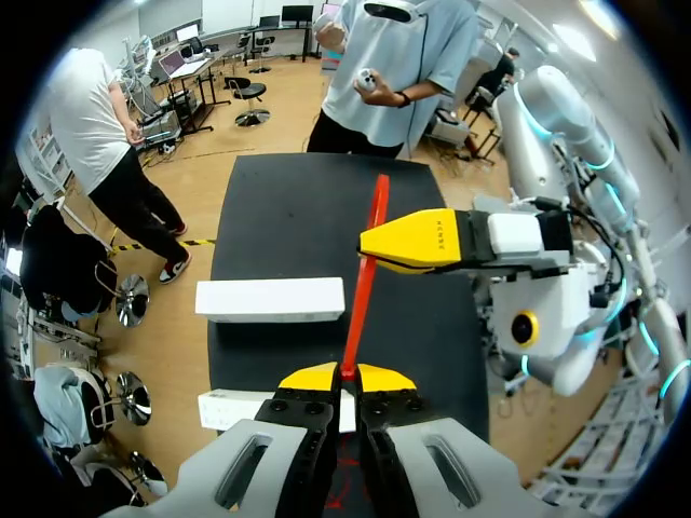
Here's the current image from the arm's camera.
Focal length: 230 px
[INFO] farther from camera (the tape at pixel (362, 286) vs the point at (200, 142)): point at (200, 142)
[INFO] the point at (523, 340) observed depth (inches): 4.9
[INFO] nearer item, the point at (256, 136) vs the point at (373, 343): point at (373, 343)
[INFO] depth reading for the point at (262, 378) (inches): 16.3
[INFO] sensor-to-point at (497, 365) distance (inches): 38.1
